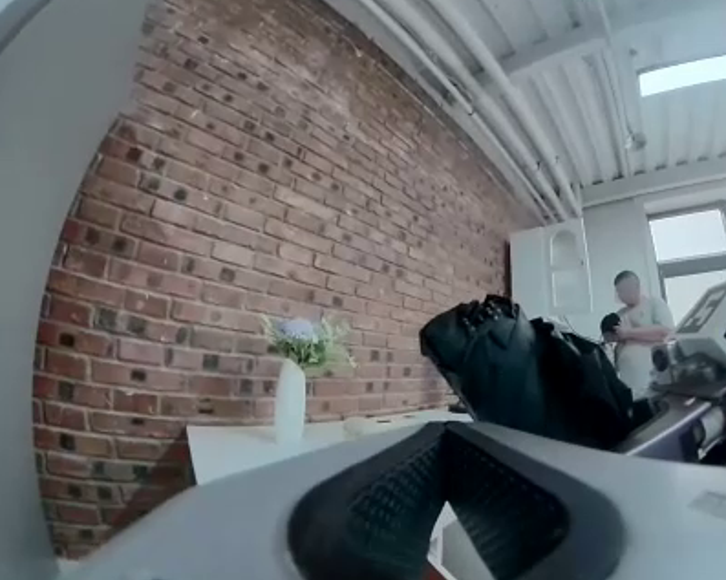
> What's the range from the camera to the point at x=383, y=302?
111 centimetres.
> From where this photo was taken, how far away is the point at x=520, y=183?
The depth is 215 centimetres.
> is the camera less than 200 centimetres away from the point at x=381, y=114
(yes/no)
yes
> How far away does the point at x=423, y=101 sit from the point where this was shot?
The depth is 145 centimetres.
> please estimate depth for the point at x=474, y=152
Roughly 177 centimetres from the viewpoint.
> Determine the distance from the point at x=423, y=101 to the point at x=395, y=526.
It's about 186 centimetres.
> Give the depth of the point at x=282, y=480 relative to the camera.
It's roughly 8 centimetres from the lens.
